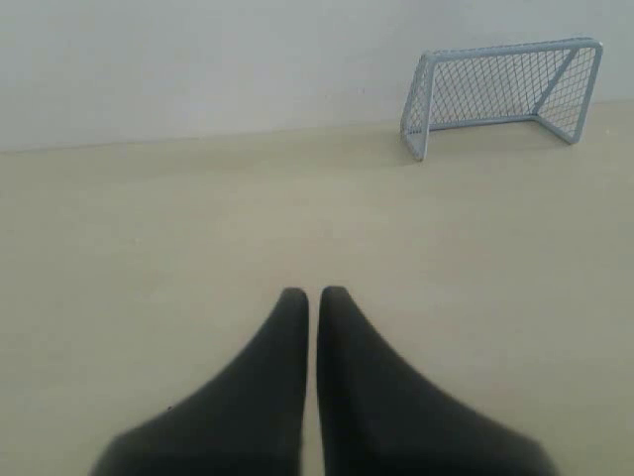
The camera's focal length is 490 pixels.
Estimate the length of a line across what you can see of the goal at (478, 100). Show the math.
Physical span: about 21.7 cm
Edges: (405, 107), (592, 90)
Apparent span = sqrt((592 - 405)^2 + (107 - 90)^2) = 188 px
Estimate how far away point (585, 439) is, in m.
0.283
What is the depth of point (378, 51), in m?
0.633
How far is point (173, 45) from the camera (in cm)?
60.3
